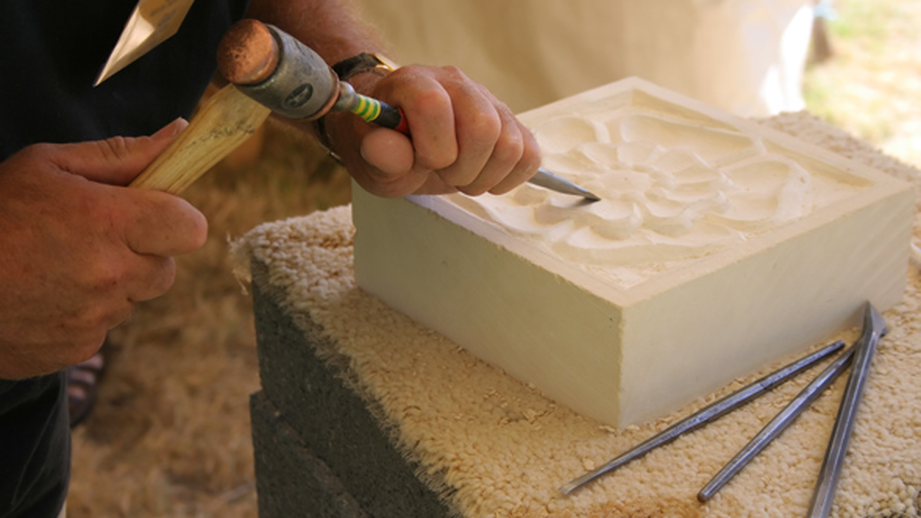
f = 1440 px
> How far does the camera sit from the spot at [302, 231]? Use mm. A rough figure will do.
Around 1014mm.
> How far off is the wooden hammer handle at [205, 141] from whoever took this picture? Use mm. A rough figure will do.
Around 690mm.
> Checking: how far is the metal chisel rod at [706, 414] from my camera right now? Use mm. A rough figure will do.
Around 813mm.
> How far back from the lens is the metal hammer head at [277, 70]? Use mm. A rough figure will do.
Around 648mm.
